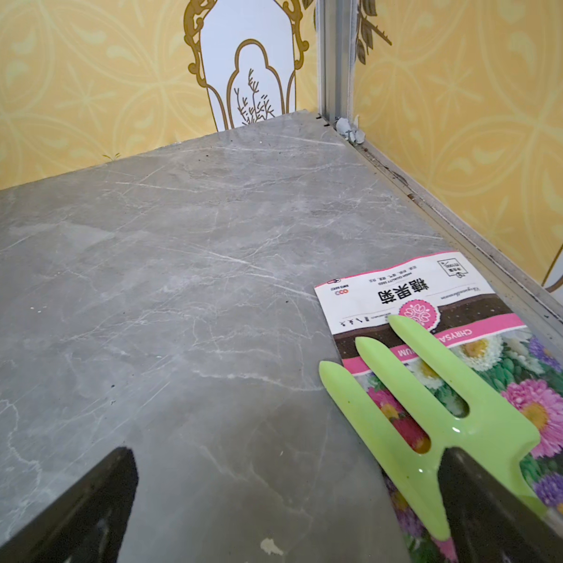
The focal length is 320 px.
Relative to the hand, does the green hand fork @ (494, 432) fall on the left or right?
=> Right, judging by the image.
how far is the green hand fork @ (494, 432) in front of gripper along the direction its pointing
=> 0.045 metres in the pointing direction.
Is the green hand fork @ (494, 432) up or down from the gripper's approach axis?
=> The gripper should go down.
